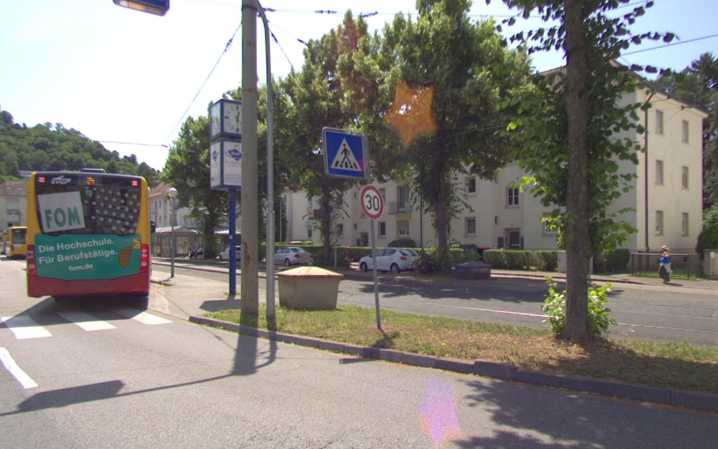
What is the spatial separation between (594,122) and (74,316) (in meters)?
10.8

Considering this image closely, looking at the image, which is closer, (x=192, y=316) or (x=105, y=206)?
(x=192, y=316)

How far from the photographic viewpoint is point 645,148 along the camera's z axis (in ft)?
23.2

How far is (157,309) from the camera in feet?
39.2

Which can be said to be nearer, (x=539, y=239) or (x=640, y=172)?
(x=640, y=172)

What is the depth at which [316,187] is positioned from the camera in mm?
31059

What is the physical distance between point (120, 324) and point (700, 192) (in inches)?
1445

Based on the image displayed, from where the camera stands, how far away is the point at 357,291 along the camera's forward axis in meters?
17.4

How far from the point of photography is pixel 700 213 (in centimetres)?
3321

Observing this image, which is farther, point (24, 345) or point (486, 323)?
point (486, 323)

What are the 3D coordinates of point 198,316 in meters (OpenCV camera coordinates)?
(-3.19, 1.78, 9.94)

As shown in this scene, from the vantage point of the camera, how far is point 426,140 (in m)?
23.6

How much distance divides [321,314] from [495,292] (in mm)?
9132

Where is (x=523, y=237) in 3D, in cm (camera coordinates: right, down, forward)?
(1122, 89, 3373)

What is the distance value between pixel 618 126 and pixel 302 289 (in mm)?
6756

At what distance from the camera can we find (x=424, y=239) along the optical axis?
4031 cm

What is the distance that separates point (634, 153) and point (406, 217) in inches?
1403

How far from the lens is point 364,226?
156ft

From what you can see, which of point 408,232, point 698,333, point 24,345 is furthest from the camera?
point 408,232

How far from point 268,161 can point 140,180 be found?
4.37m

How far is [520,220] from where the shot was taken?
34.0m

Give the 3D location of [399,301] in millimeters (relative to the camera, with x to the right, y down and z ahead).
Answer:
(1173, 2189, 14376)

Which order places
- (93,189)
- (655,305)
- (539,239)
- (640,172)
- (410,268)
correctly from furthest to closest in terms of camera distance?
(539,239)
(410,268)
(655,305)
(93,189)
(640,172)
